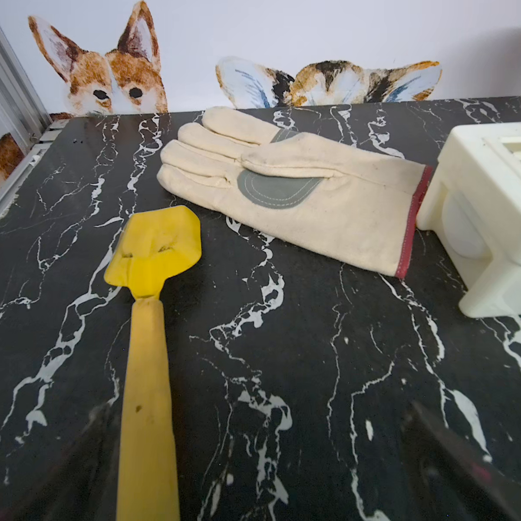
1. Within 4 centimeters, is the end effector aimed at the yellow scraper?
No
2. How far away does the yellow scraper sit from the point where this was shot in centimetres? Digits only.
18.9
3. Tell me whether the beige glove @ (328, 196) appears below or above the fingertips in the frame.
Above
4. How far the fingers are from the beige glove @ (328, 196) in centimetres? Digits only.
19.4
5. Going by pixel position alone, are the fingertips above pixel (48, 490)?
Yes
